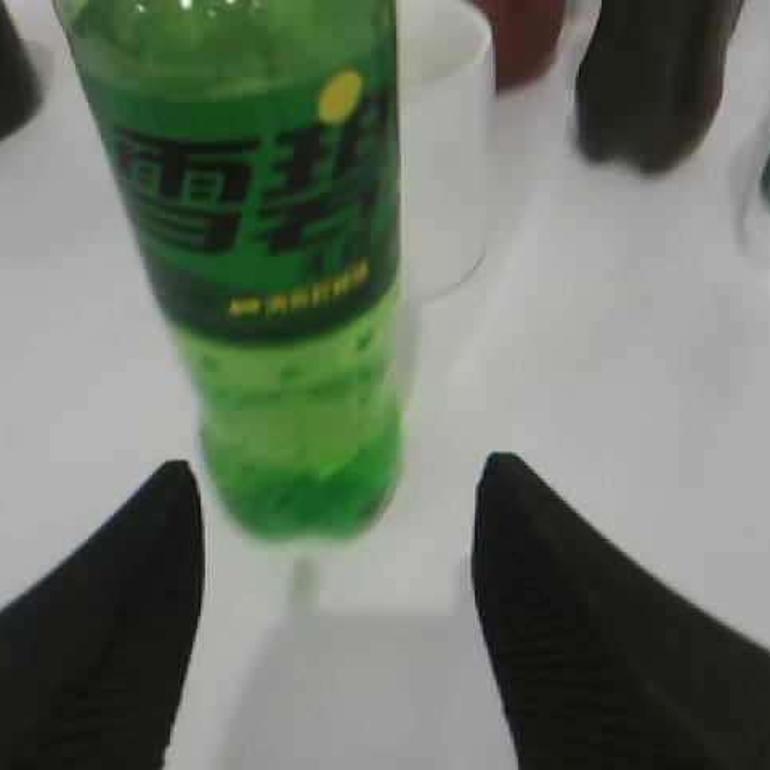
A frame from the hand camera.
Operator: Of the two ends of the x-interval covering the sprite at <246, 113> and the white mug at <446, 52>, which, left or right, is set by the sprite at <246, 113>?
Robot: left
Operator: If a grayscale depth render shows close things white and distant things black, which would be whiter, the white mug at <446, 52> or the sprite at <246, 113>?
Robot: the sprite
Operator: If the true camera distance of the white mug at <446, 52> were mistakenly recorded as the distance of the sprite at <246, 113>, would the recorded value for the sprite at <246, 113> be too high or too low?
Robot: too high
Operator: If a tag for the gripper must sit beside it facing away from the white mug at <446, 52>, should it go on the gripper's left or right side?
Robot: left
